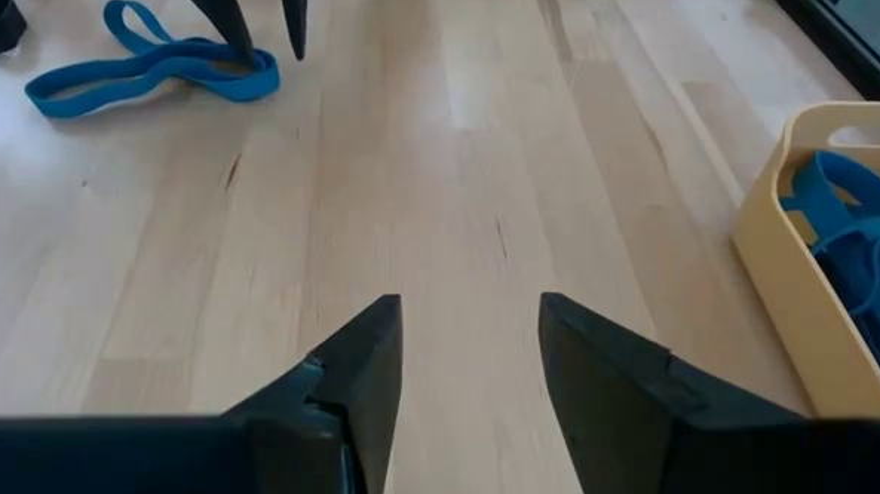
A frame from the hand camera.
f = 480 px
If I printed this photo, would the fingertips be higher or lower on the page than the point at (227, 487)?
The fingertips are higher in the photo.
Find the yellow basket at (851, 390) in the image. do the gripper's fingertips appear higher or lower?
In the image, the gripper's fingertips appear higher than the yellow basket at (851, 390).
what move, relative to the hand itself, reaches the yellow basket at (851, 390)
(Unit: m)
0.175 meters right, 0.078 meters down and 0.074 meters forward in the hand's frame.
